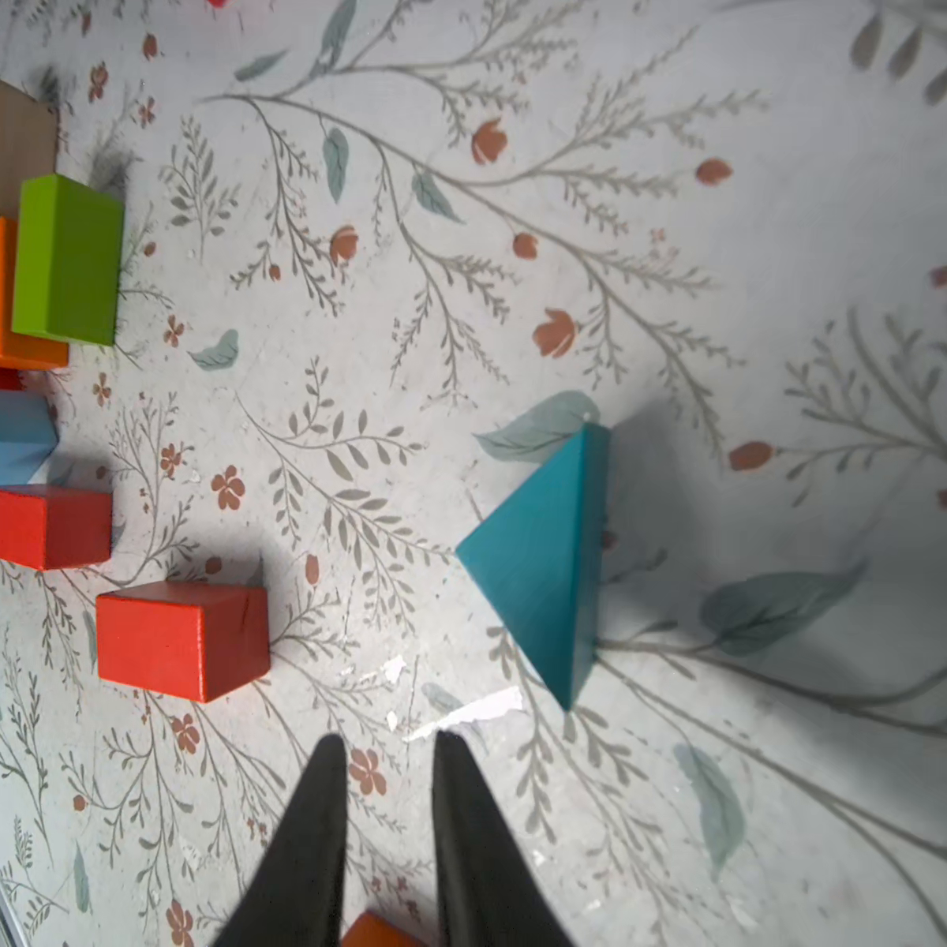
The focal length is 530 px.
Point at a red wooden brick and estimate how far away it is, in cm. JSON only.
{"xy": [182, 639], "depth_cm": 17.3}
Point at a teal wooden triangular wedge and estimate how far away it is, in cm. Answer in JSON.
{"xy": [543, 556], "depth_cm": 11.1}
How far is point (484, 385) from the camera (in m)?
0.151
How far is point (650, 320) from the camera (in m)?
0.129
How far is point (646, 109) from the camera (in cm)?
12.9
